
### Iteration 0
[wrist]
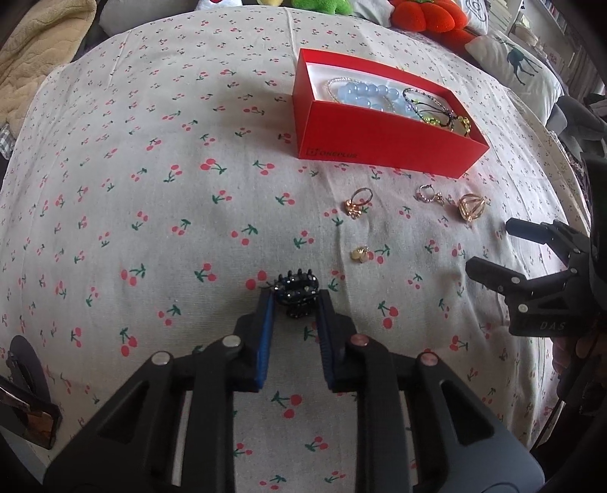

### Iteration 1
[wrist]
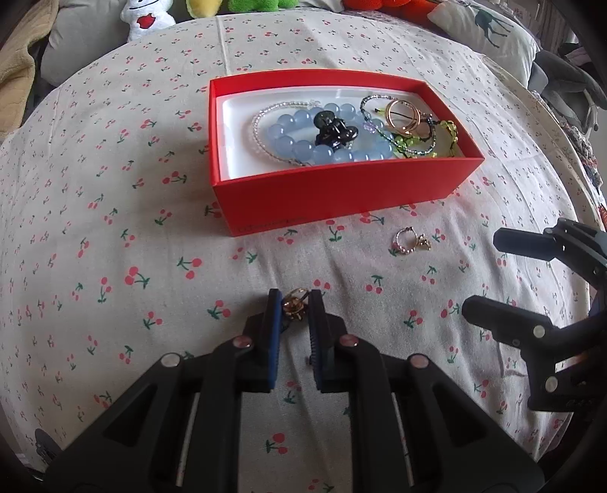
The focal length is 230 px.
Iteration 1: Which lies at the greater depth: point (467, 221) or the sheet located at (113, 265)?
Probably point (467, 221).
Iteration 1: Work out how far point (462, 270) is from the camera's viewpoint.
The depth is 138 mm.
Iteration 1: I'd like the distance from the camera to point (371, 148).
It's about 126 mm away.
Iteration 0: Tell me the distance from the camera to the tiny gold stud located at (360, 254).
It's about 145 mm away.
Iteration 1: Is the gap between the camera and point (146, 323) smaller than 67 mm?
no
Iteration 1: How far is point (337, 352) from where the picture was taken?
That's 75 mm.
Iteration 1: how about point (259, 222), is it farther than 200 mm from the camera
no
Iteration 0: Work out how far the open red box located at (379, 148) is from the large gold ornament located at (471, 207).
About 105 mm.
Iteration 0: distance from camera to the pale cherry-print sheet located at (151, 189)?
Around 139 mm.
